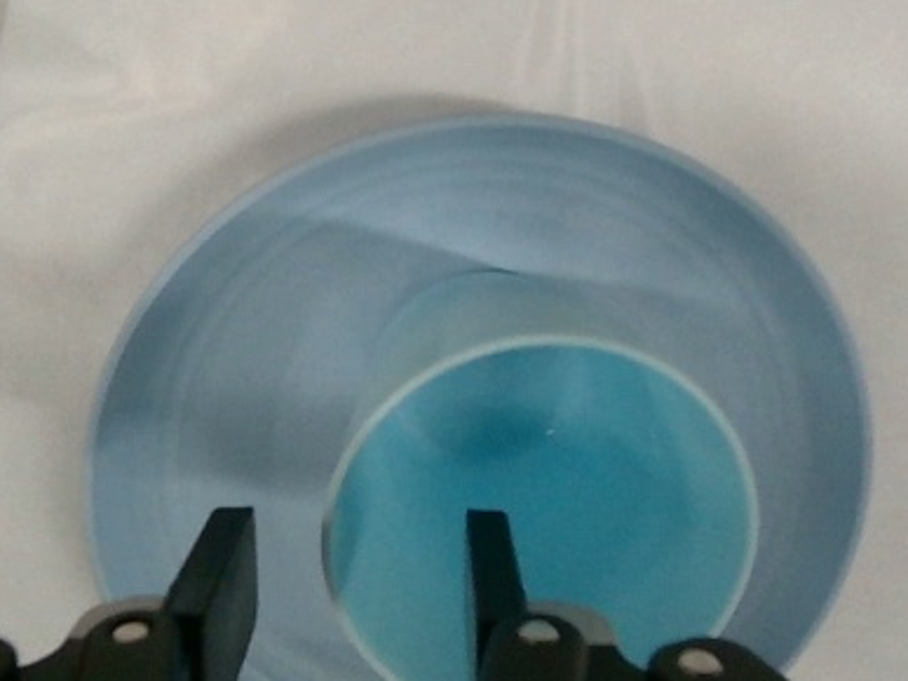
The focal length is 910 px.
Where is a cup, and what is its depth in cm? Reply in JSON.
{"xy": [507, 400], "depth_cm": 23.2}
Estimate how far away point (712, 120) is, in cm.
22.7
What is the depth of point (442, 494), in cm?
22.4
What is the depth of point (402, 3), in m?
0.21
